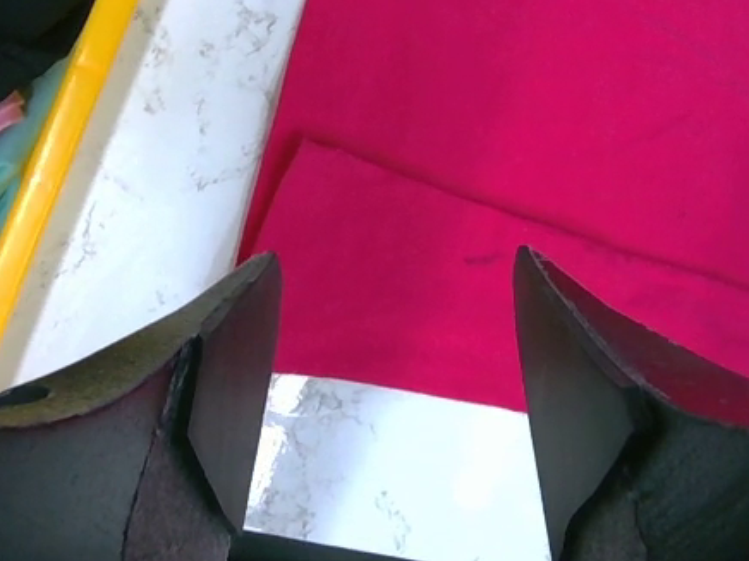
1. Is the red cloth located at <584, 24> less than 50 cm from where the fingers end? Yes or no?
Yes.
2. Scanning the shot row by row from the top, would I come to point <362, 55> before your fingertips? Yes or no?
Yes.
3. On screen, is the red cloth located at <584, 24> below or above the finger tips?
Above.
